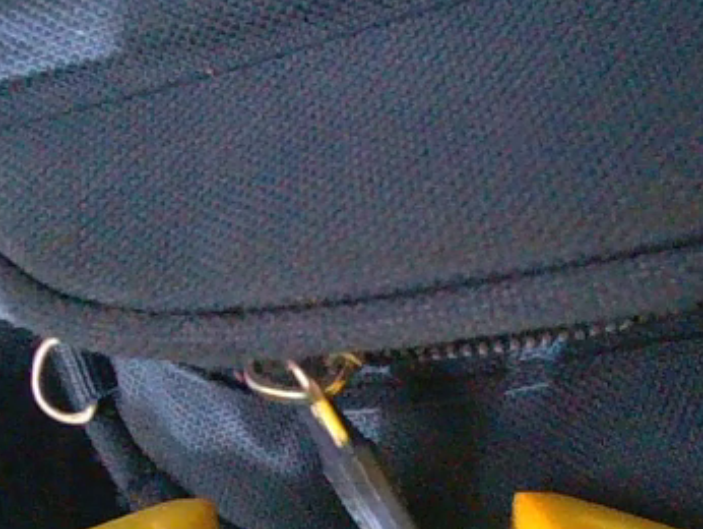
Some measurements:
Camera distance of the point at (701, 230)? roughly 2.5 inches
Work out how far the point at (248, 275) is from the camera's viewpoint. roughly 2.8 inches
Please verify whether the lens is less than 2 inches from the point at (86, 133). no
How far is the point at (153, 257) from where the picture was taken? roughly 2.9 inches
How far into the scene is the point at (535, 361), counting from the camera? roughly 3.5 inches
